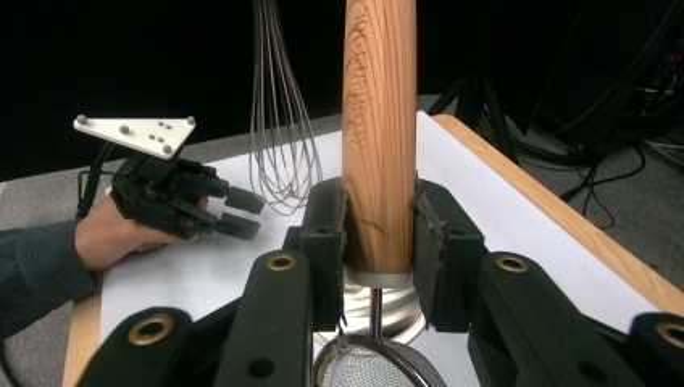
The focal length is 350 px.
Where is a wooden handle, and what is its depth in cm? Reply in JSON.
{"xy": [378, 99], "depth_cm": 9.5}
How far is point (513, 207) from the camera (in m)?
0.439
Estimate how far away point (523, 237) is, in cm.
40.4
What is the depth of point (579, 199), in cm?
135.5
